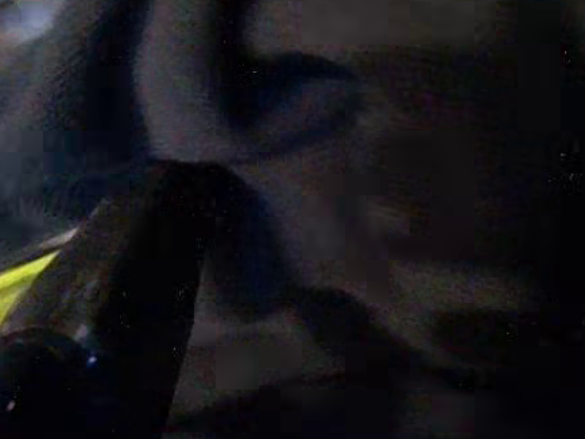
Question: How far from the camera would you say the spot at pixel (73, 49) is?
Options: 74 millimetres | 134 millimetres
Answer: 74 millimetres

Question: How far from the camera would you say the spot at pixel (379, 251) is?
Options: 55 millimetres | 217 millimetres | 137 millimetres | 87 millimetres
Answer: 87 millimetres

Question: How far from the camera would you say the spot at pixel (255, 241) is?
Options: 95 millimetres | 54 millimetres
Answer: 95 millimetres

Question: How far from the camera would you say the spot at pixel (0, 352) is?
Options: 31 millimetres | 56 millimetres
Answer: 56 millimetres

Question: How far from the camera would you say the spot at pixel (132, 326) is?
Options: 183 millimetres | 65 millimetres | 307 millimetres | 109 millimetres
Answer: 65 millimetres

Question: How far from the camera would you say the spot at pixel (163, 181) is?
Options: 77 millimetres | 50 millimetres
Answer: 77 millimetres

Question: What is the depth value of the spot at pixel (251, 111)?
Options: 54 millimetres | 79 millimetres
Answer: 79 millimetres

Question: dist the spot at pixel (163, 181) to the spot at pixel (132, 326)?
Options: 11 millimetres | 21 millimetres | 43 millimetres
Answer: 21 millimetres

